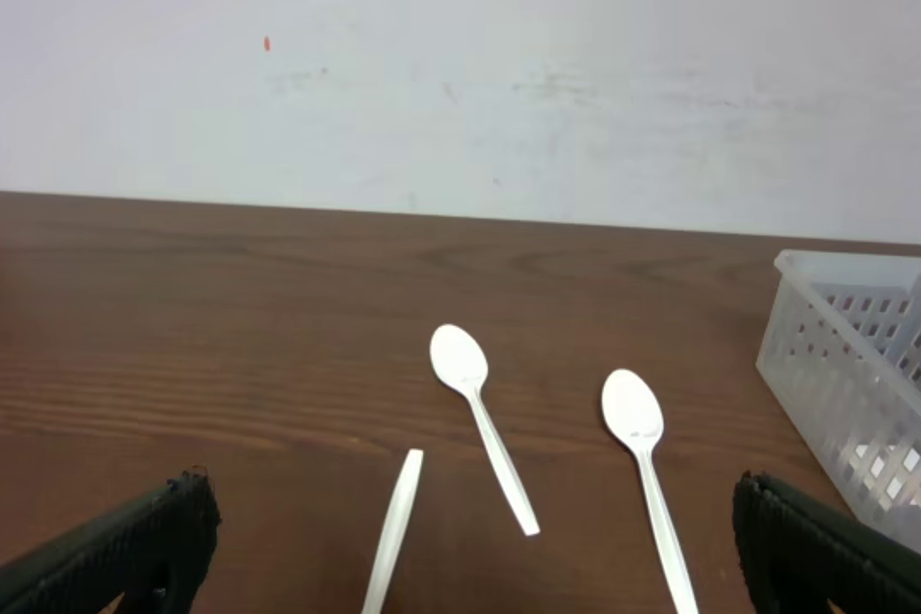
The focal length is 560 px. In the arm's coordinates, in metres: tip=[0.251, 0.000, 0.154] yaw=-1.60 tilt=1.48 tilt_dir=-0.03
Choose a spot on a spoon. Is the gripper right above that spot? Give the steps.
Spoon: pixel (630, 406)
Where the gripper would land: below the image
Gap right in the image ≈ 0.114 m
Gap up in the image ≈ 0.206 m
Image right, in the arm's axes = (cos(yaw), sin(yaw)) = (cos(-1.60), sin(-1.60)) = (-0.029, -1.000)
Image up, in the arm's axes = (-sin(yaw), cos(yaw)) = (1.000, -0.029)
Move = gap right × image right + gap up × image up = 0.114 × (-0.029, -1.000) + 0.206 × (1.000, -0.029) = (0.203, -0.120) m
Target = tip + move = (0.251, 0.000) + (0.203, -0.120) = (0.454, -0.120) m
Length of the move = √(0.203² + (-0.120)²) = 0.236 m
Lined up (within 0.02 m)? 0.236 ≥ 0.02, so no
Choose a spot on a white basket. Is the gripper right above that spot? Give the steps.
White basket: pixel (884, 367)
Where the gripper would land: below the image
Gap right in the image ≈ 0.211 m
Gap up in the image ≈ 0.153 m
Image right, in the arm's axes = (cos(yaw), sin(yaw)) = (cos(-1.60), sin(-1.60)) = (-0.029, -1.000)
Image up, in the arm's axes = (-sin(yaw), cos(yaw)) = (1.000, -0.029)
Move = gap right × image right + gap up × image up = 0.211 × (-0.029, -1.000) + 0.153 × (1.000, -0.029) = (0.147, -0.215) m
Target = tip + move = (0.251, 0.000) + (0.147, -0.215) = (0.398, -0.215) m
Length of the move = √(0.147² + (-0.215)²) = 0.260 m
Lined up (within 0.02 m)? 0.260 ≥ 0.02, so no
